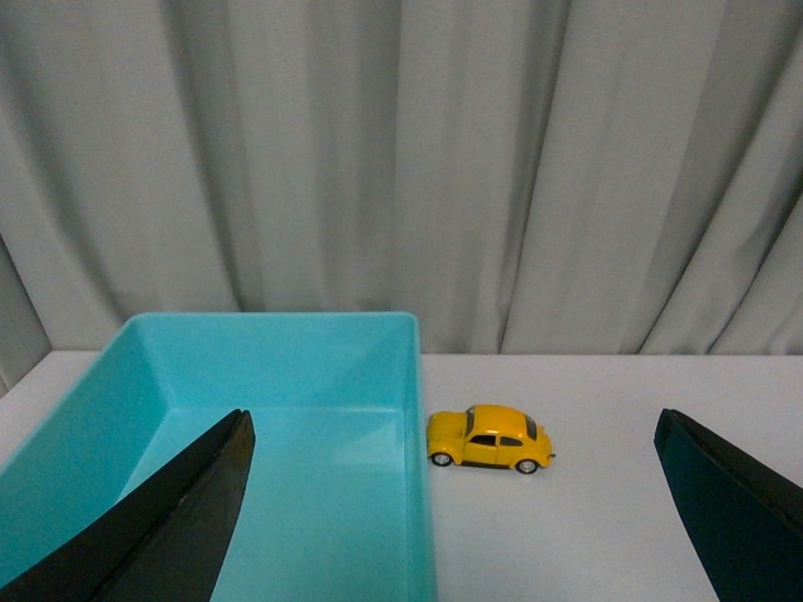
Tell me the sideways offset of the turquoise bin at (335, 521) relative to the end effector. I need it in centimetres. left: 5.7 cm
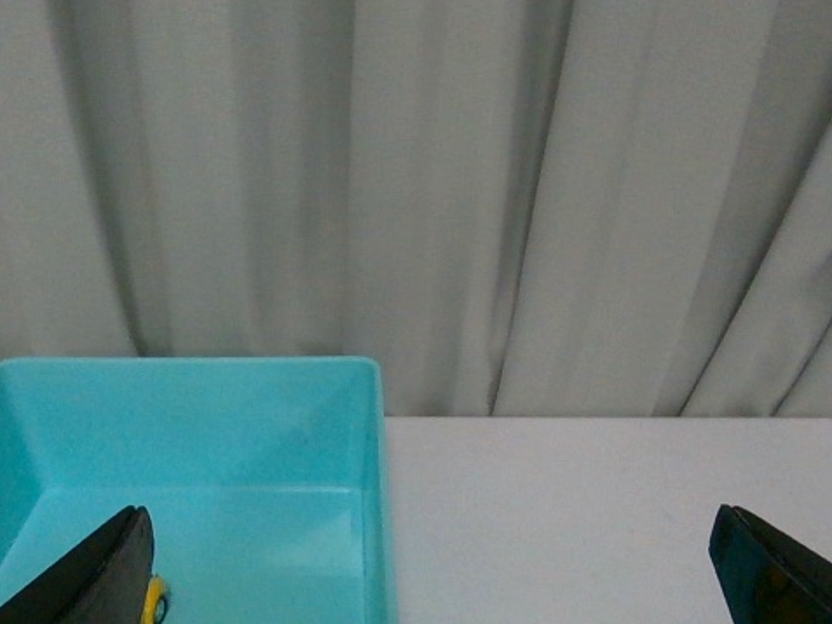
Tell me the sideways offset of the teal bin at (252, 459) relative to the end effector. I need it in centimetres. left: 7.9 cm
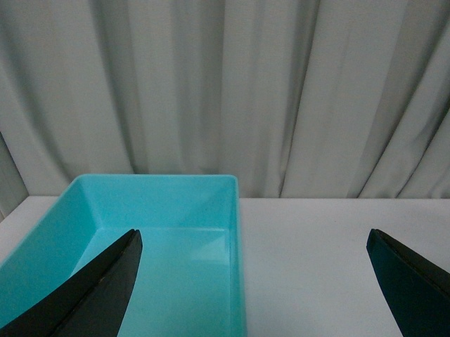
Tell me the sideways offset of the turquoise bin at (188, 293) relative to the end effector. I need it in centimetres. left: 5.7 cm
